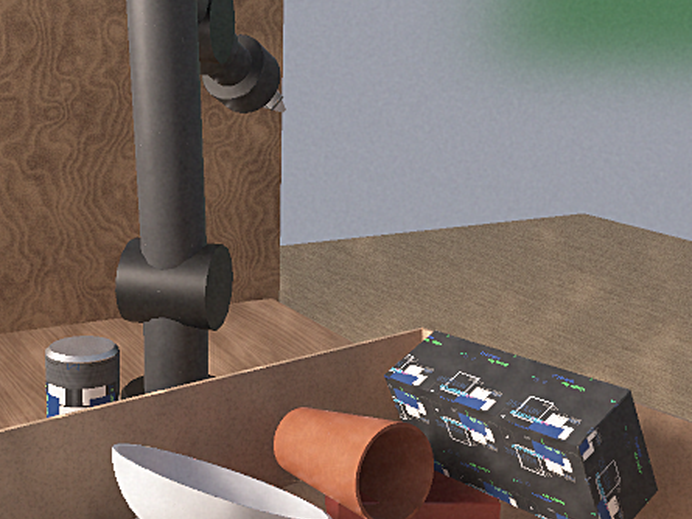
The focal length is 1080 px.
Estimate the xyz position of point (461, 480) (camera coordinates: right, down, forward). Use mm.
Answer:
(90, 174, 873)

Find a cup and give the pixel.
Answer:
(339,454)

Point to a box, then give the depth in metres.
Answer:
[527, 434], 0.765 metres

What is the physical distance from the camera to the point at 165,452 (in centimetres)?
83.3

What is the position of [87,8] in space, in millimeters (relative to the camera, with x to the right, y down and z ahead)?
(-327, -318, 1337)

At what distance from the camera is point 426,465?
2.723 ft

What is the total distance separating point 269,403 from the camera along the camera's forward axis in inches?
37.19

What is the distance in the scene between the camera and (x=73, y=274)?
1.41 meters

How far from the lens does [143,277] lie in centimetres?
104.8

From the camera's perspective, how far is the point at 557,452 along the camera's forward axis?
0.75 m

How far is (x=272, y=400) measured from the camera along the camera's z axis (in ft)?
3.10

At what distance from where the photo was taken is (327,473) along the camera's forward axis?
810 millimetres
